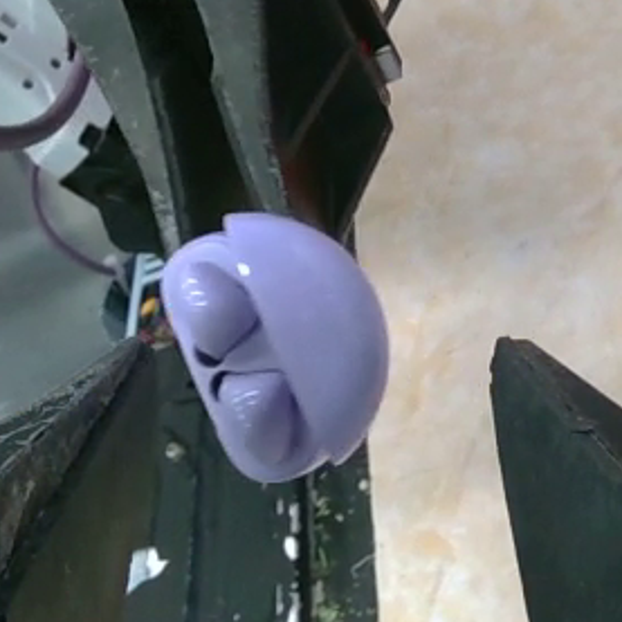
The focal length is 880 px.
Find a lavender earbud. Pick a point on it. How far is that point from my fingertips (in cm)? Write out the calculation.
Where the fingertips would meet: at (330, 358), depth ≈ 14.9 cm
Lavender earbud: at (275, 315), depth ≈ 14.4 cm
Forward = object depth − fingertip depth = 14.4 − 14.9 = -0.5 cm
Right of the fingertips ≈ -0.9 cm
Down from the fingertips ≈ -0.8 cm
Distance = √(forward² + right² + down²) = √((-0.5)² + (-0.9)² + (-0.8)²) = 1.3 cm
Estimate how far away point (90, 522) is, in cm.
10.6
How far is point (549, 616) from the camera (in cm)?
11.2
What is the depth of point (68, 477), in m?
0.097
